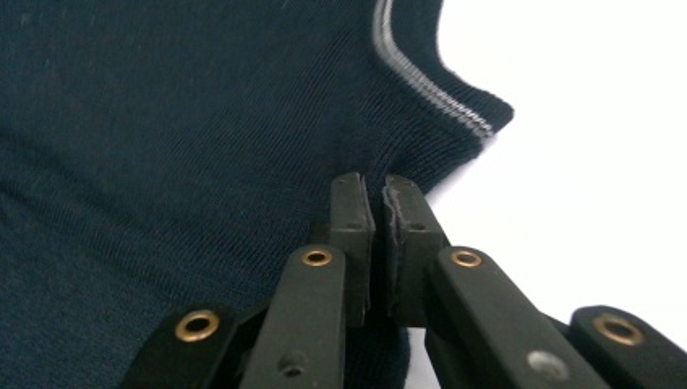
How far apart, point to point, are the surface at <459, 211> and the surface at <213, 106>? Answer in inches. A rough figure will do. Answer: The distance is about 4 inches.
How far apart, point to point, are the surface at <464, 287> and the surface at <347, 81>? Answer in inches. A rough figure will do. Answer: The distance is about 4 inches.
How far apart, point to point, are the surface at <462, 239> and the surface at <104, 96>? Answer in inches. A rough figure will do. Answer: The distance is about 7 inches.
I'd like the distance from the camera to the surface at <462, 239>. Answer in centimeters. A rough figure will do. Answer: 12 centimeters.
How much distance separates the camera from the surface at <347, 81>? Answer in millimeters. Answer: I'd say 138 millimeters.
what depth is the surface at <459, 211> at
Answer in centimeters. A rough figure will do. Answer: 12 centimeters, roughly.
